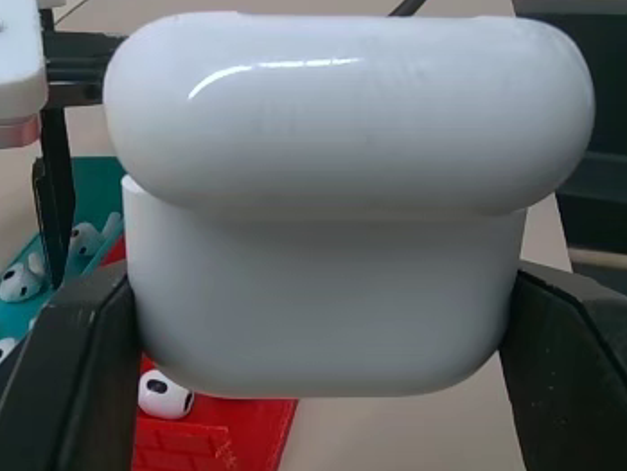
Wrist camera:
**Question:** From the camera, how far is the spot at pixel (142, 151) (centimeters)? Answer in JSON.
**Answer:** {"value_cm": 6.9}

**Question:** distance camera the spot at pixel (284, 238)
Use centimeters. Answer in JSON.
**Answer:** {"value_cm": 8.1}

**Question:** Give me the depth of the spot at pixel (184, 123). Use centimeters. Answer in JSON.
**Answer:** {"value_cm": 6.7}

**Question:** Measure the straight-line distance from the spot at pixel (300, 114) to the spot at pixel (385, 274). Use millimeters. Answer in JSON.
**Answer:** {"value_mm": 25}

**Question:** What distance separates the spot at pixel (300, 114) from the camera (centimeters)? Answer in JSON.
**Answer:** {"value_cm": 6.7}

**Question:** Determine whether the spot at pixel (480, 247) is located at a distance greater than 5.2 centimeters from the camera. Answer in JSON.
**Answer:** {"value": true}

